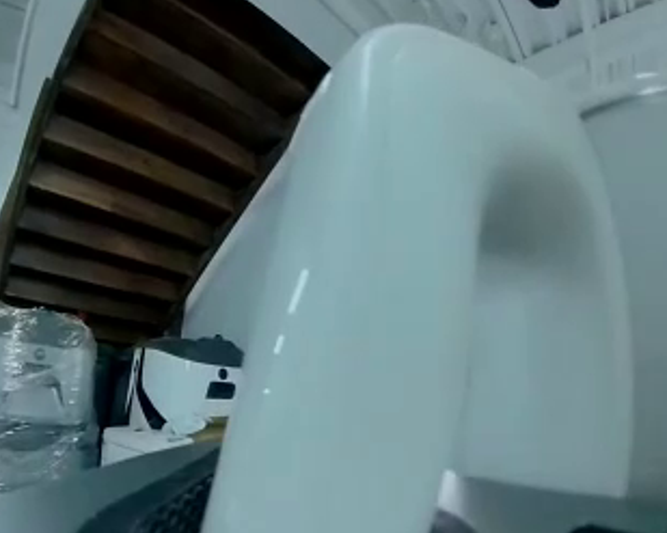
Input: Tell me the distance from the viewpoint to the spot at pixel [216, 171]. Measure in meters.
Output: 1.831 m
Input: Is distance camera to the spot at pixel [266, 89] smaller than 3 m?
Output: yes
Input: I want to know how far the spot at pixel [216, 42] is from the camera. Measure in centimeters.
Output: 132.0 cm
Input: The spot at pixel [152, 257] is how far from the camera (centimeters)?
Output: 188.6 cm
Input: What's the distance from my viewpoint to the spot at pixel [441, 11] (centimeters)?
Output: 146.5 cm
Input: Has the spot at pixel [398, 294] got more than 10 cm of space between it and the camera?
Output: no
